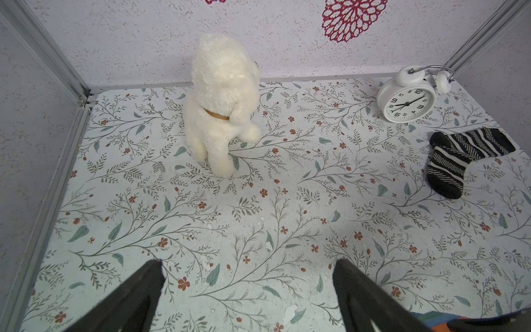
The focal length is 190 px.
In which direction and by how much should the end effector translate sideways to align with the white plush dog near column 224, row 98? left 1.6 in
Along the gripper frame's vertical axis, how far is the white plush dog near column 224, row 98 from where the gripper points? up 1.8 in
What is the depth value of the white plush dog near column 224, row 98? 10.5 in
